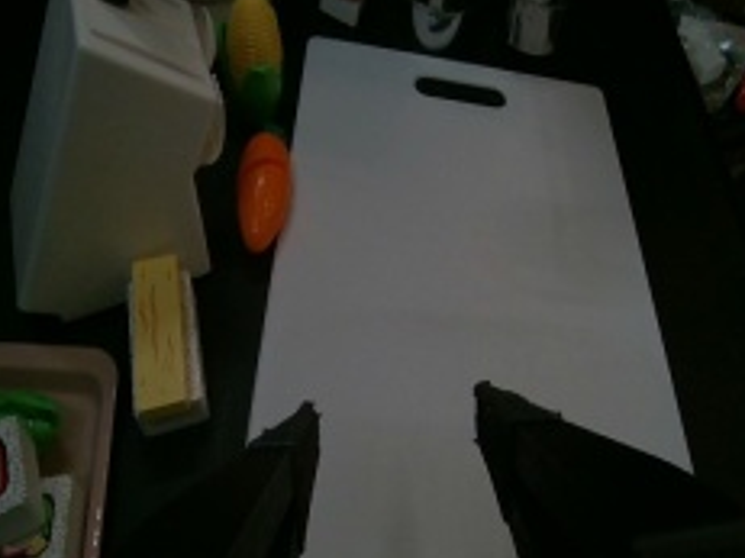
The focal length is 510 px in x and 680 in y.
From the image, the width of the yellow wooden block at 156,298 is estimated at 28mm.
